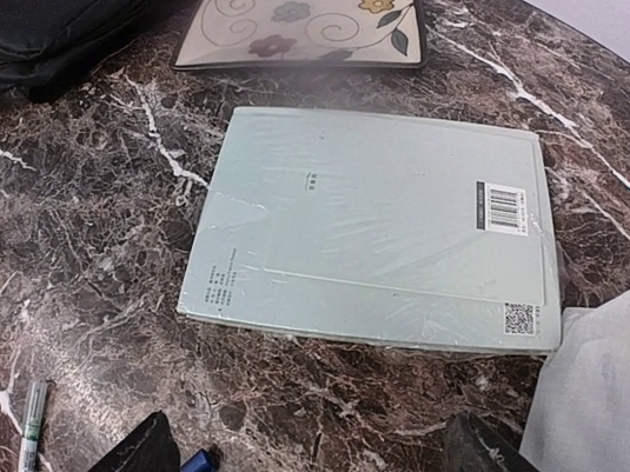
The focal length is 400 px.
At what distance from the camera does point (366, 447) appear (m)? around 0.194 m
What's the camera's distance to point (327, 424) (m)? around 0.201 m
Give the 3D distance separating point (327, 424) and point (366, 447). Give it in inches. around 1.0 in
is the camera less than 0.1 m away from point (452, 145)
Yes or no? no
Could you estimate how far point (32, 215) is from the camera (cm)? around 27.5 cm
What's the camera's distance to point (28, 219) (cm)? around 27.4 cm
